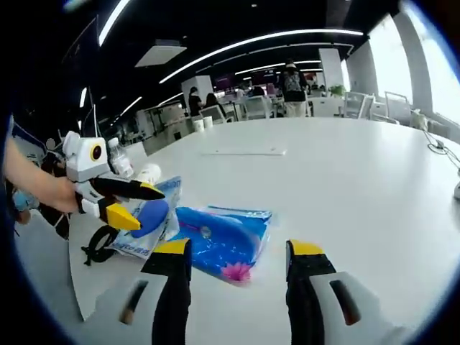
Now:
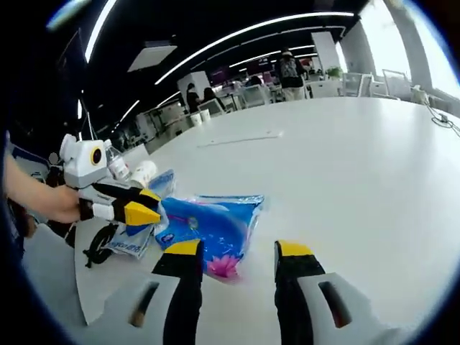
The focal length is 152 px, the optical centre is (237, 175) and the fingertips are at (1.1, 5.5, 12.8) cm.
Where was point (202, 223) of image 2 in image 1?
[215, 233]
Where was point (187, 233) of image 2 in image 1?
[200, 241]
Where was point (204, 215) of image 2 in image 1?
[219, 226]
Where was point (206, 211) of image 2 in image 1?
[221, 223]
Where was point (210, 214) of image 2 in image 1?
[225, 226]
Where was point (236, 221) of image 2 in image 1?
[248, 233]
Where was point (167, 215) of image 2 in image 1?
[179, 222]
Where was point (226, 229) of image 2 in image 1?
[239, 239]
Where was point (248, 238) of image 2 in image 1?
[261, 249]
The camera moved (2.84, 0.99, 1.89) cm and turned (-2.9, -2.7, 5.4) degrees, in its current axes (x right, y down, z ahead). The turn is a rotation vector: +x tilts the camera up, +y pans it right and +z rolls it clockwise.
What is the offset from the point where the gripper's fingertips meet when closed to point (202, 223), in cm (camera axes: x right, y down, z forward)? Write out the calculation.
Match in image 1: (215, 233)
Lens distortion: small
Without the rotation = (215, 233) rotated by (2.9, 2.7, -5.4) degrees = (228, 226)
Parallax in x = 228 − 202 = 26 px
Pixels from centre = 228 − 237 = -9 px
Depth = (focal length × move right − pixels from centre × move ahead) ÷ parallax = (152 × 2.84 − (-9) × 1.89) ÷ 26 = (431.68 − (-17.01)) ÷ 26 = 448.69 ÷ 26 = 17.3 cm
Right of the camera ≈ -4.2 cm
Down from the camera ≈ 5.9 cm
Offset = (right, down, depth) − fingertips = (-4.2, 5.9, 17.3) − (1.1, 5.5, 12.8) = (-5.3, 0.4, 4.5) cm
Between the fingers? no
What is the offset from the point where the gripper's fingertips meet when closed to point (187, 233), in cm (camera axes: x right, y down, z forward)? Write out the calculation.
Match in image 1: (200, 241)
Lens distortion: small
Without the rotation = (200, 241) rotated by (2.9, 2.7, -5.4) degrees = (214, 234)
Parallax in x = 214 − 187 = 27 px
Pixels from centre = 214 − 237 = -23 px
Depth = (focal length × move right − pixels from centre × move ahead) ÷ parallax = (152 × 2.84 − (-23) × 1.89) ÷ 27 = (431.68 − (-43.47)) ÷ 27 = 475.15 ÷ 27 = 17.6 cm
Right of the camera ≈ -6.3 cm
Down from the camera ≈ 7.4 cm
Offset = (right, down, depth) − fingertips = (-6.3, 7.4, 17.6) − (1.1, 5.5, 12.8) = (-7.4, 1.9, 4.8) cm
Between the fingers? no
